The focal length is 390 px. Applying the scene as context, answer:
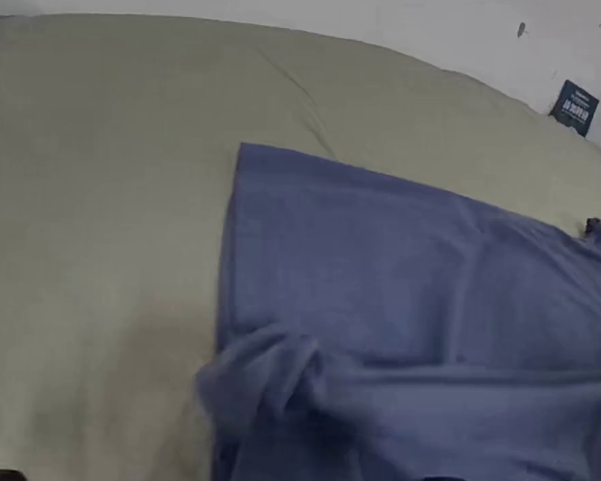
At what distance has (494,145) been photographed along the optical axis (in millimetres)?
532

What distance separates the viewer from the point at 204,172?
0.930 feet

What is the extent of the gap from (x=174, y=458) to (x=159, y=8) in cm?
93.1

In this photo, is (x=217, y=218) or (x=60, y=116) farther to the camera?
(x=60, y=116)

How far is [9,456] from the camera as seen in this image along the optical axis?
0.371ft

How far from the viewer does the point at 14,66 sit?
0.398m

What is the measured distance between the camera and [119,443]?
0.442ft

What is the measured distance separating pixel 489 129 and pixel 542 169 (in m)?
0.107

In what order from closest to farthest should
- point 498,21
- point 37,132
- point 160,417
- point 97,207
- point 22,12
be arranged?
1. point 160,417
2. point 97,207
3. point 37,132
4. point 22,12
5. point 498,21

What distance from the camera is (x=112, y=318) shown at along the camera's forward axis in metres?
0.176

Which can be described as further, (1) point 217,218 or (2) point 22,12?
(2) point 22,12

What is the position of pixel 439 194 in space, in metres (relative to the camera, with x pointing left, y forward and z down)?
(-0.123, 0.331, -0.043)

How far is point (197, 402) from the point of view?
0.521 ft

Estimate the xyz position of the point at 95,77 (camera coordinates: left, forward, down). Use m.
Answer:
(0.228, 0.388, -0.203)

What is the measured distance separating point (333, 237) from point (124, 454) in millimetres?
180

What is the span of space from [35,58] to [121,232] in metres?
0.419

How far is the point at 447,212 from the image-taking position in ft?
1.011

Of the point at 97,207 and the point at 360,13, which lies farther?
the point at 360,13

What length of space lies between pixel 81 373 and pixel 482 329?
234 mm

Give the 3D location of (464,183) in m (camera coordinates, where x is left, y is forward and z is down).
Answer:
(-0.175, 0.394, -0.065)

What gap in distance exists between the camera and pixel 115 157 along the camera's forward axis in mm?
273

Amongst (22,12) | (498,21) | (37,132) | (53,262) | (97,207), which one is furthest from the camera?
(498,21)

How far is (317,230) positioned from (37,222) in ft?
0.606
